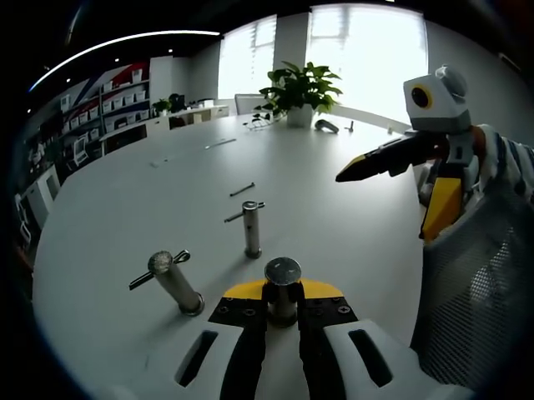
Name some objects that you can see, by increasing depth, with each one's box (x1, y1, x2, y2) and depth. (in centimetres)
green potted plant: [252, 62, 342, 128], 71.9 cm
gray office chair: [234, 94, 266, 115], 149.2 cm
green potted plant: [153, 98, 171, 116], 217.5 cm

